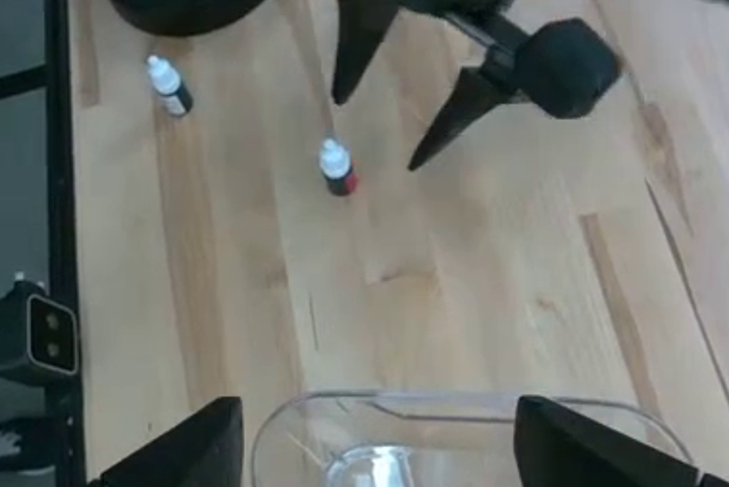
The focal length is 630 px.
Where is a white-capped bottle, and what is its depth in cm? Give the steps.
Position in the image: (172, 89)
Endpoints: (152, 57), (186, 115)
Span in the image = sqrt((186 - 152)^2 + (115 - 57)^2) = 67 px
Physical span ≈ 4.4 cm
Depth = focal length * physical span / span in the image = 630 * 4.4 / 67 = 41.4 cm
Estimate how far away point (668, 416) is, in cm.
32.8
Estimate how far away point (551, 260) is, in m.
0.363
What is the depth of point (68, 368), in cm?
37.2
